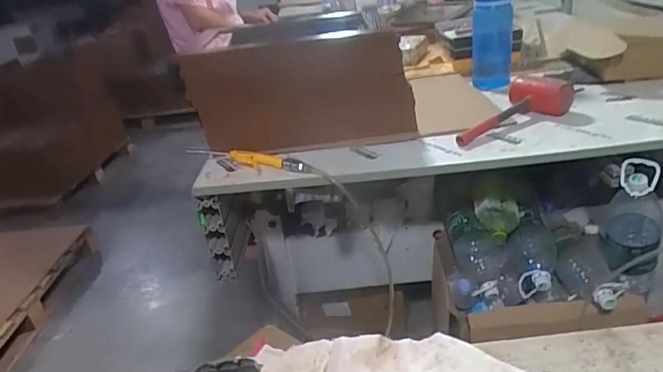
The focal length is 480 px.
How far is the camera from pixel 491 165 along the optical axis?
995 millimetres

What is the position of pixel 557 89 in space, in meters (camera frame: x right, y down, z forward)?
(0.505, -0.217, 1.079)

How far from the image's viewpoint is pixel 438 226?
4.801 feet

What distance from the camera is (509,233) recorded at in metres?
1.23

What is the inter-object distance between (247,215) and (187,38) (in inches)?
48.47

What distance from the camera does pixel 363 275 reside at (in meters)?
1.60

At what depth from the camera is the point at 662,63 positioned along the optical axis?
1176 mm

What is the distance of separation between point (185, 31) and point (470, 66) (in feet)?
4.55

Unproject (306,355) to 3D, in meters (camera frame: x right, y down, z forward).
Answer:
(-0.026, 0.181, 0.513)

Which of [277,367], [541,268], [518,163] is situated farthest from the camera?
[541,268]

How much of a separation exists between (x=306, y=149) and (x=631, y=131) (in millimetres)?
703

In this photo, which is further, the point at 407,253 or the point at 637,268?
the point at 407,253

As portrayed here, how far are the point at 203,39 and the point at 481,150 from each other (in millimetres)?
1497

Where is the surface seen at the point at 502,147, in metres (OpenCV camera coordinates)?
(0.359, -0.081, 1.012)

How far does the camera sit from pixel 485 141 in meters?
1.07

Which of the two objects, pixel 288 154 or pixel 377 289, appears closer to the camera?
pixel 288 154

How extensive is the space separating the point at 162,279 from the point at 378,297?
4.976 ft

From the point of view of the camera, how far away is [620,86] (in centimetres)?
120.0

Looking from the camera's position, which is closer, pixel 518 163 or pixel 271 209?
pixel 518 163

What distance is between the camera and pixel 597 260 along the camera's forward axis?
1168mm

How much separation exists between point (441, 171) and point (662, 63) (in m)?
0.66

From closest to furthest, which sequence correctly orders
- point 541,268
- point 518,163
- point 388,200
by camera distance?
1. point 518,163
2. point 541,268
3. point 388,200

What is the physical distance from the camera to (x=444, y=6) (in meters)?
2.68
